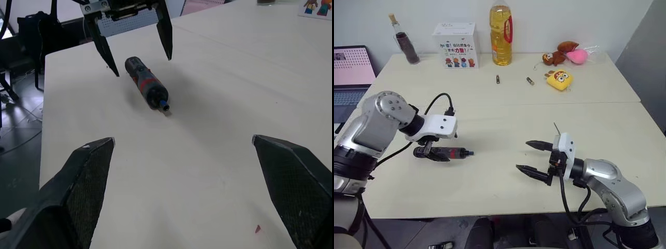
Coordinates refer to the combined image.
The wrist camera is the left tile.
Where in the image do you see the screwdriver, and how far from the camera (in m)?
[148, 86], 0.294 m

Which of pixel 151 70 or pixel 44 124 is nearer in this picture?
pixel 44 124

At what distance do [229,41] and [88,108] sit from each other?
13.50 inches

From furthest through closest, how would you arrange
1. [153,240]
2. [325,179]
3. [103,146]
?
[153,240], [103,146], [325,179]

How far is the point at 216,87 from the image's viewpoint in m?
0.313

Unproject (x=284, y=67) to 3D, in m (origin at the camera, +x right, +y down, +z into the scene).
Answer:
(0.197, -0.093, 0.330)

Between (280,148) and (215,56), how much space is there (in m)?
0.361

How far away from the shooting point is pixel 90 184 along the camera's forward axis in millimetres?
71

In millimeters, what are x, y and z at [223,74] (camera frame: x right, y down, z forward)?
(100, -85, 342)

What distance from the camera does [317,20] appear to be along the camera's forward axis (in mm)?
473

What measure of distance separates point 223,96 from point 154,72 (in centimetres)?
15.4

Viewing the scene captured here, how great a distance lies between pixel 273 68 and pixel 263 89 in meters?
0.073

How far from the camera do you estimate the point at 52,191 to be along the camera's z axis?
0.058 meters

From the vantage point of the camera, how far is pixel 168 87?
336mm

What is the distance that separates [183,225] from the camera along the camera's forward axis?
159mm

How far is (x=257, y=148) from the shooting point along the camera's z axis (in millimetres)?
101

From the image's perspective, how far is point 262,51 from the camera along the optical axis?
39.1 centimetres

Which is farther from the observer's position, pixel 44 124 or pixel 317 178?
pixel 44 124
